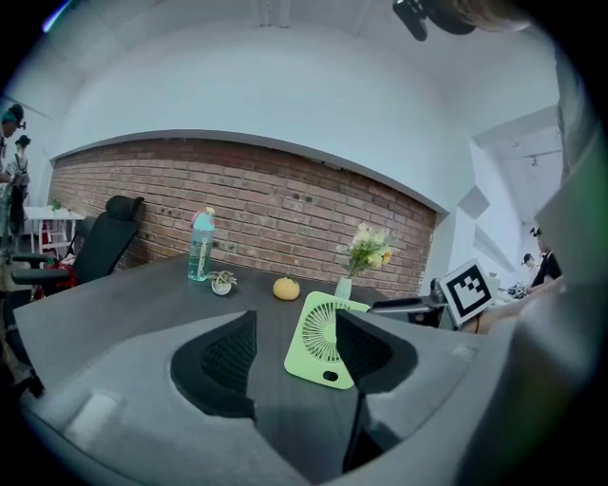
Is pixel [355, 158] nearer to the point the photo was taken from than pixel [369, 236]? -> No
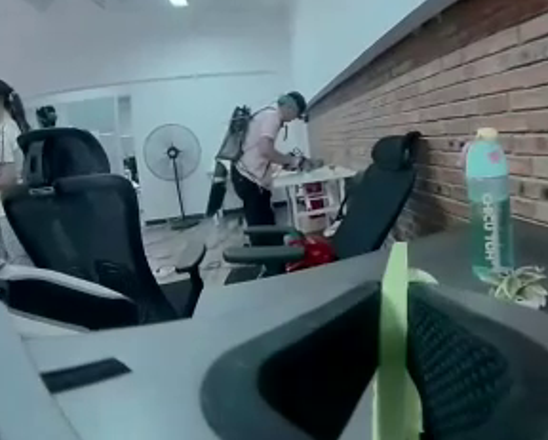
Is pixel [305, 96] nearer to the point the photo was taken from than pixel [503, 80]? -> No
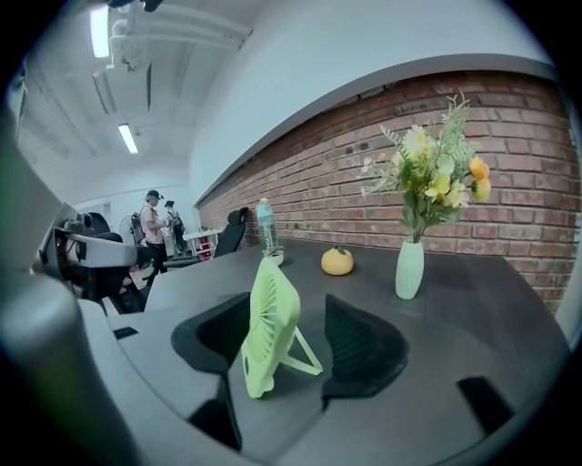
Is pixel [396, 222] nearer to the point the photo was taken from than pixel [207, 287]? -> No
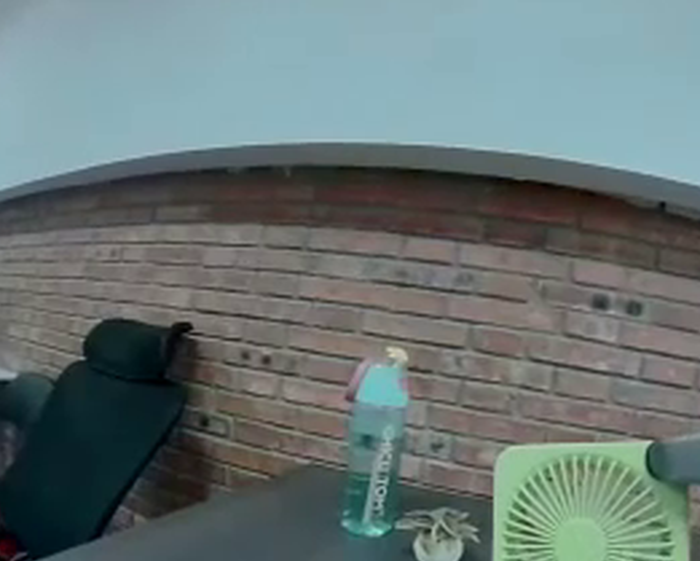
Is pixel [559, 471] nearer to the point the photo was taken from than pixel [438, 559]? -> Yes
